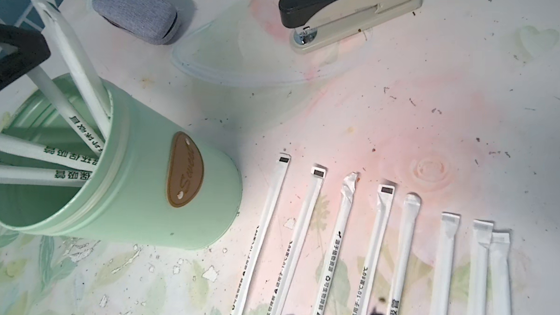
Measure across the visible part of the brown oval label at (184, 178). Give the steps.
Real size ≈ 5.5 cm
Endpoints: (181, 207), (190, 138)
Size in pixels = √((190 − 181)² + (207 − 138)²) = 70 px
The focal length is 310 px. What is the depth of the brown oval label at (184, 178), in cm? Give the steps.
Depth = focal length × real size / size in pixels = 310 × 5.5 / 70 = 24.4 cm
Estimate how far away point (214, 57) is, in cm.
41.3
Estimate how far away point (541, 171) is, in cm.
26.8
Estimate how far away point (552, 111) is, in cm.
28.1
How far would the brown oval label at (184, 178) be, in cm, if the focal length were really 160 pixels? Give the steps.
Depth = focal length × real size / size in pixels = 160 × 5.5 / 70 = 12.6 cm
